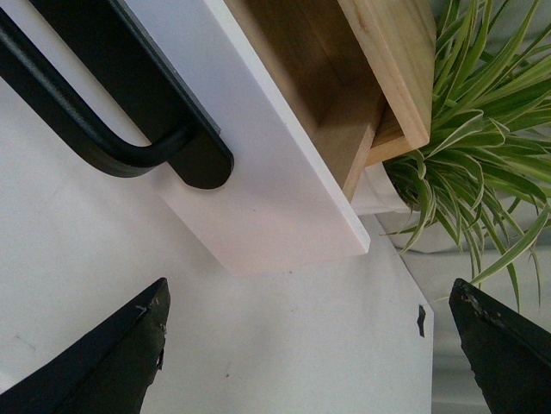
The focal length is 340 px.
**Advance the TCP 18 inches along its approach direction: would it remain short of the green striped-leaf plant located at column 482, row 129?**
No

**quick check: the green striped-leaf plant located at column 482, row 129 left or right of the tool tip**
right

